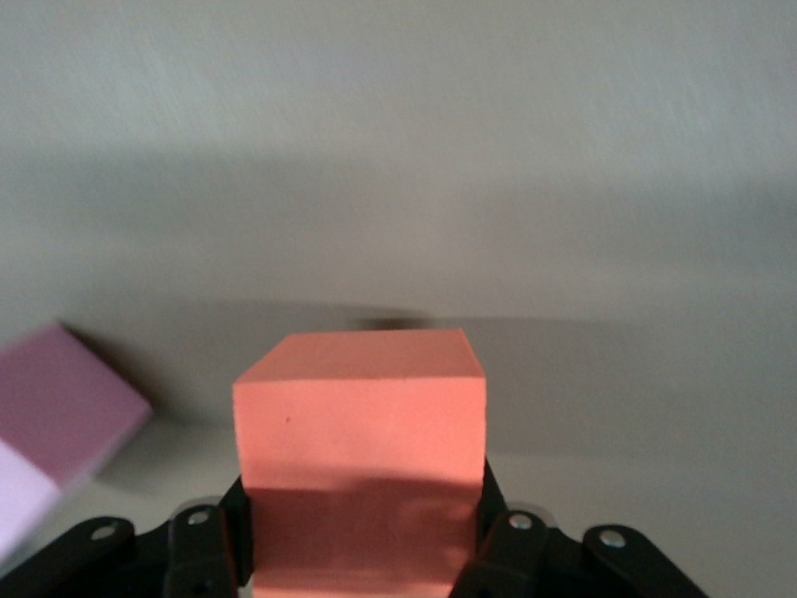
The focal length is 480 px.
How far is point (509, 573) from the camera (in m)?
0.09
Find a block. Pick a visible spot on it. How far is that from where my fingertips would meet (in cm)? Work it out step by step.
Where the fingertips would meet: at (372, 486), depth ≈ 16.4 cm
Block: at (361, 424), depth ≈ 11.7 cm
Forward = object depth - fingertip depth = 11.7 - 16.4 = -4.7 cm
Right of the fingertips ≈ 0.1 cm
Down from the fingertips ≈ -3.3 cm
Straight-line distance = √(forward² + right² + down²) = √((-4.7)² + 0.1² + (-3.3)²) = 5.7 cm
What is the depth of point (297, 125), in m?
0.18
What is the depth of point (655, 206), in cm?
18.1
